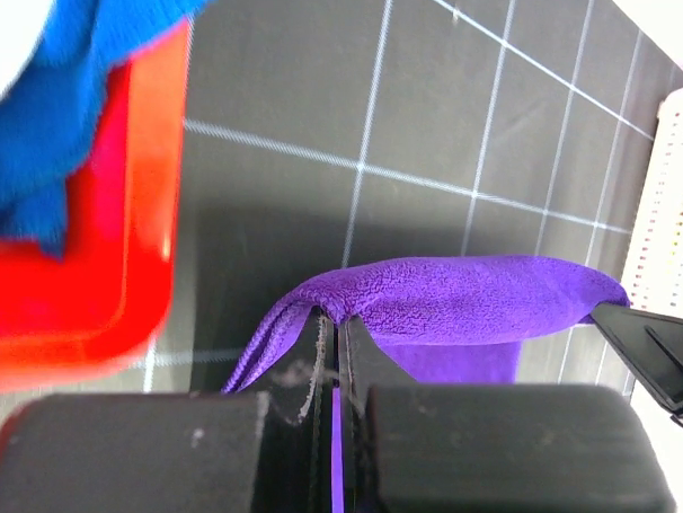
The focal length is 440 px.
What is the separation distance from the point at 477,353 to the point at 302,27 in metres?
0.22

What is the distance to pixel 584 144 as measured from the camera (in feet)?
1.33

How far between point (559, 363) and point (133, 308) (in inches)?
18.01

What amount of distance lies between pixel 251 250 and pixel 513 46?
244 mm

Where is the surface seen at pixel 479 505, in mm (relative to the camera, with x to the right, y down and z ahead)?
(9, 17, 29)

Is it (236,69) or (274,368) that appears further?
(236,69)

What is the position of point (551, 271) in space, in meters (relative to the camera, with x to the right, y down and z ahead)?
(0.130, 0.009, 0.270)

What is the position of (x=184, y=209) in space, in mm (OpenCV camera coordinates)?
(-71, -21, 201)

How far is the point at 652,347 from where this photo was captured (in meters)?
0.30

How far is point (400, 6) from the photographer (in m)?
0.25

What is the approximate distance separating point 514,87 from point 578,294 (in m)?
0.16

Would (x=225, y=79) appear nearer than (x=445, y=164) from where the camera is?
Yes

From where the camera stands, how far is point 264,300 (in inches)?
9.24

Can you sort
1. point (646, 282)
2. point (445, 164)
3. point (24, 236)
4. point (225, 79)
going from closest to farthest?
point (24, 236) → point (225, 79) → point (445, 164) → point (646, 282)

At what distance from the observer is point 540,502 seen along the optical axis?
2.9 cm

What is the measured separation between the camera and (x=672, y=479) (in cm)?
64.7

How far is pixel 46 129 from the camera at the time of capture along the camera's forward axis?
145 mm

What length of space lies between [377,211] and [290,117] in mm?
78

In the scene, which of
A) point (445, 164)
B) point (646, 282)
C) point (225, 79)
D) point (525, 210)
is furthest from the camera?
point (646, 282)

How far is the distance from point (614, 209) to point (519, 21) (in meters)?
0.26

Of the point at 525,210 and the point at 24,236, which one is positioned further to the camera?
the point at 525,210

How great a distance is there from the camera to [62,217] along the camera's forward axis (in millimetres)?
154

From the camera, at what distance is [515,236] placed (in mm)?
366
